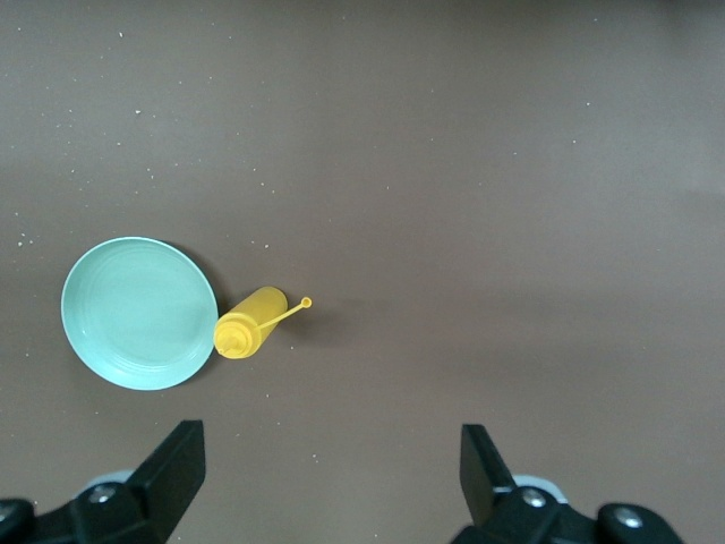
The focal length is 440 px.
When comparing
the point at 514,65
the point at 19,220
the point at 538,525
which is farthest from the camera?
the point at 19,220

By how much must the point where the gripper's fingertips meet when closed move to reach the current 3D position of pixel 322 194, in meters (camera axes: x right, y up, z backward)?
(-0.042, 0.158, -0.378)

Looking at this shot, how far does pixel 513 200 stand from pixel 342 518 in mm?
493

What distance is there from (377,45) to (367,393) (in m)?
0.434

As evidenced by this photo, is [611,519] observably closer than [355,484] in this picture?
Yes

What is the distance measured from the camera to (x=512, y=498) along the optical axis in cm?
10.5

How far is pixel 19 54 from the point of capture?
52.1cm

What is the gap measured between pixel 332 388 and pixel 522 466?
283mm

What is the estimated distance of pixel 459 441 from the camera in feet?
1.944

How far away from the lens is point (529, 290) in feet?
1.830

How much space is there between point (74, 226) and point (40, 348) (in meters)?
0.176

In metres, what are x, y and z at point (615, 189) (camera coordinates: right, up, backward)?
(0.309, 0.104, -0.536)

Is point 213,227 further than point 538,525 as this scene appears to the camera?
Yes

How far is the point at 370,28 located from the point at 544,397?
1.681ft

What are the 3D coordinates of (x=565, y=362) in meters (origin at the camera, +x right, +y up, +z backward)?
(0.263, -0.116, -0.573)

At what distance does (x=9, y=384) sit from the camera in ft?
1.941

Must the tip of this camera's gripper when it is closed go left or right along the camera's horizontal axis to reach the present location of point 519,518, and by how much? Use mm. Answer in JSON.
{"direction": "right", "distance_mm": 45}

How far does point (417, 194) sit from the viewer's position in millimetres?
541

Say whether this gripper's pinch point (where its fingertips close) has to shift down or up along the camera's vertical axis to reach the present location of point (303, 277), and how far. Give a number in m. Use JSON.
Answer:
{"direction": "up", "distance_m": 0.056}

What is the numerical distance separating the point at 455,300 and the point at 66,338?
1.698 feet

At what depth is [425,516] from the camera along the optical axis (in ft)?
2.010

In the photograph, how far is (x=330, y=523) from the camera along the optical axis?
2.025 ft

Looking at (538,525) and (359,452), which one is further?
(359,452)

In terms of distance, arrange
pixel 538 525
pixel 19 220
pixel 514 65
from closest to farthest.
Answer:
pixel 538 525, pixel 514 65, pixel 19 220

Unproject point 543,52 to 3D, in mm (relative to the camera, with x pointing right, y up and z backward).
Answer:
(210, 261, -513)

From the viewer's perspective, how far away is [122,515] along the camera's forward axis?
9.9 cm

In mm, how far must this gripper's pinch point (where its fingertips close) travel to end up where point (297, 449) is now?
479
